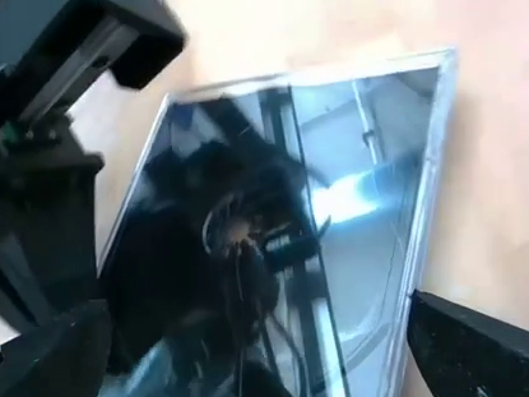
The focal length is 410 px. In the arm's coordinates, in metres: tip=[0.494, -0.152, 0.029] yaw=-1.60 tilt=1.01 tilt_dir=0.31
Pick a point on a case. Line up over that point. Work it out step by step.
Case: at (261, 257)
Going straight down, the gripper lands at: (291, 339)
Gap right in the picture: about -0.007 m
Gap up in the picture: about 0.029 m
Picture right, in the arm's axes = (cos(yaw), sin(yaw)) = (cos(-1.60), sin(-1.60)) = (-0.029, -1.000)
Picture up, in the arm's axes = (-sin(yaw), cos(yaw)) = (1.000, -0.029)
Move = gap right * picture right + gap up * picture up = -0.007 * (-0.029, -1.000) + 0.029 * (1.000, -0.029) = (0.029, 0.006) m
New position = tip + move = (0.494, -0.152) + (0.029, 0.006) = (0.523, -0.146) m
Length of the move = sqrt(0.029^2 + 0.006^2) = 0.030 m
Lined up already (within 0.02 m)? 0.030 >= 0.02, so no
